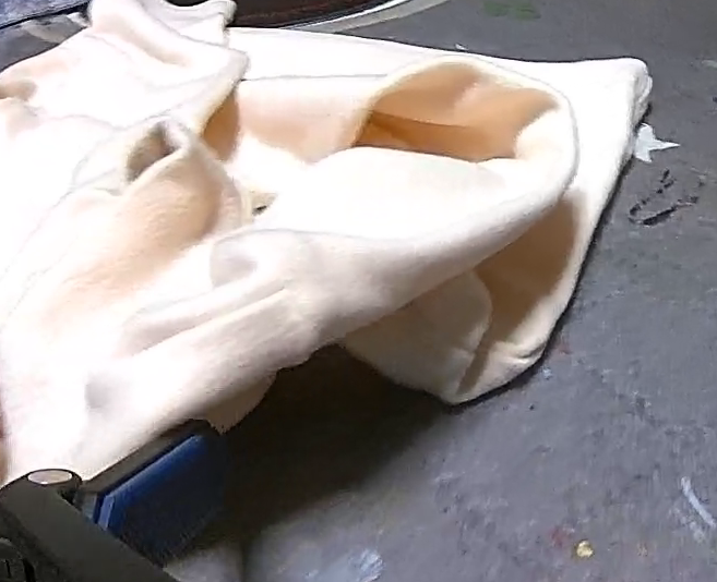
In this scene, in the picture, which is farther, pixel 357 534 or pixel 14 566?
pixel 357 534

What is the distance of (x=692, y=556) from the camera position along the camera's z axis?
16.4cm

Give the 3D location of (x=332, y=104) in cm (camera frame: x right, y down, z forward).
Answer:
(-0.9, -5.9, 25.2)

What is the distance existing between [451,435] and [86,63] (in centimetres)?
24.4

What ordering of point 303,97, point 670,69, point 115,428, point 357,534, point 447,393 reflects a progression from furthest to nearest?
1. point 670,69
2. point 303,97
3. point 447,393
4. point 357,534
5. point 115,428

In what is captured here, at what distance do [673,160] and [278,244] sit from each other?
20.8 cm

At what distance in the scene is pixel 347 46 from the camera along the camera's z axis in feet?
1.078

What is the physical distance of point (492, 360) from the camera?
204 millimetres

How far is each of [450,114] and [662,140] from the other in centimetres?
11.2

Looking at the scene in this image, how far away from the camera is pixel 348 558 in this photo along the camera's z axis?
0.172 metres

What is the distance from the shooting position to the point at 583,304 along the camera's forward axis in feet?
0.762

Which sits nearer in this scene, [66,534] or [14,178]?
[66,534]

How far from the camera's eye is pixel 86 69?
0.336m

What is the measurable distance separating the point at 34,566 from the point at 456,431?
0.133 m

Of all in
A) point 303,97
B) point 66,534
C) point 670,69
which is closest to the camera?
point 66,534

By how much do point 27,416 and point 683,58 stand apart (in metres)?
0.343

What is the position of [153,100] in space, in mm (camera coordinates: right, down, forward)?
(-81, -72, 301)

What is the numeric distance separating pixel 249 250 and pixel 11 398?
60 mm

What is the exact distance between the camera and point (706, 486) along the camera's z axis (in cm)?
17.8

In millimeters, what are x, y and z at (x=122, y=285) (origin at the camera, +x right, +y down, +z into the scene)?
(-52, -1, 173)

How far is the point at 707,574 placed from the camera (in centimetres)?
16.0

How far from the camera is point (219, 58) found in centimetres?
31.6

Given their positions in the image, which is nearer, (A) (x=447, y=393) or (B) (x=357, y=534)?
(B) (x=357, y=534)
